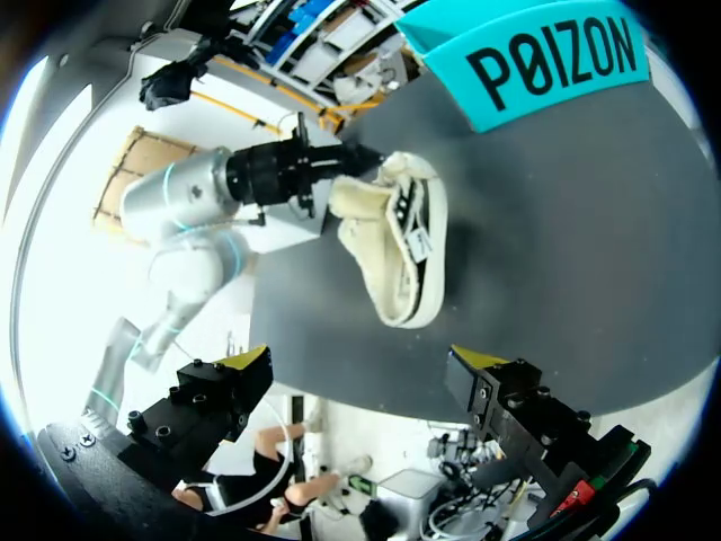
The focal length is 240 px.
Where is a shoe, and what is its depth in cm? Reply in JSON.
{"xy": [394, 224], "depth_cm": 24.1}
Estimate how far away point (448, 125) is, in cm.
33.6
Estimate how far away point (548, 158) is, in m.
0.20
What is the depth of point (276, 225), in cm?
50.3
